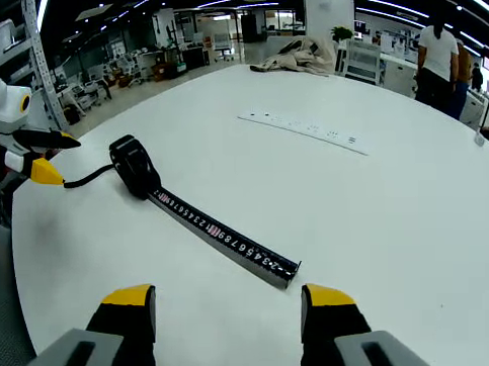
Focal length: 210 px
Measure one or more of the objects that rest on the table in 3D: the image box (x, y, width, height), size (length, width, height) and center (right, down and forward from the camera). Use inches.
1. black tape measure: [109, 135, 191, 154]; [11.0, 1.7, 3.2]; [-2.7, 0.9, 9.2] in

